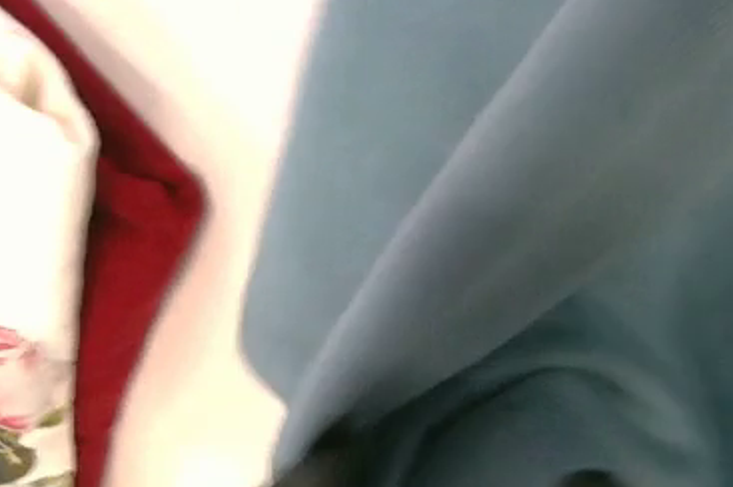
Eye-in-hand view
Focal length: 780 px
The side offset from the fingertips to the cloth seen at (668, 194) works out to 1.6 in right.
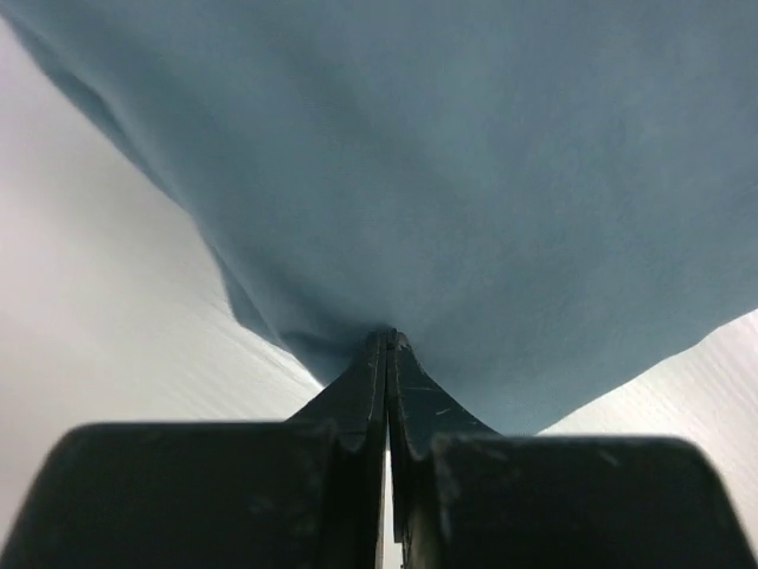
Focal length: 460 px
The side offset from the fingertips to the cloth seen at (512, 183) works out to 1.6 in right.
